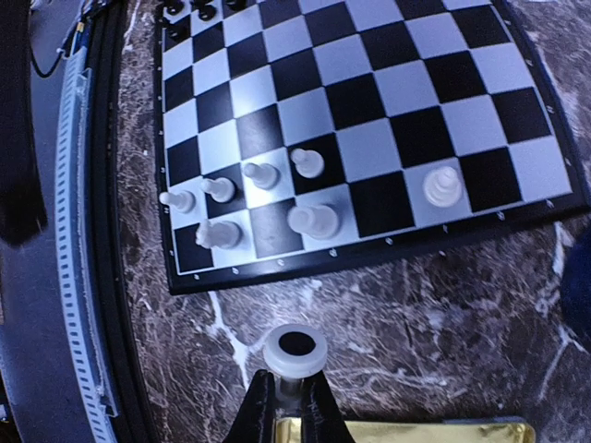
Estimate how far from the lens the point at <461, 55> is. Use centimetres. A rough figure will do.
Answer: approximately 15 centimetres
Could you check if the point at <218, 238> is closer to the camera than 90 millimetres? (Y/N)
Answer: N
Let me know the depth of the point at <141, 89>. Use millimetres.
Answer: approximately 268 millimetres
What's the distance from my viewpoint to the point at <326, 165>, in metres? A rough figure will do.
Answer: approximately 0.18 metres
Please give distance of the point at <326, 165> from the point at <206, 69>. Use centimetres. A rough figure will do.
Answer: approximately 13 centimetres
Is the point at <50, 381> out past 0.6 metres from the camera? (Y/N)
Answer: N
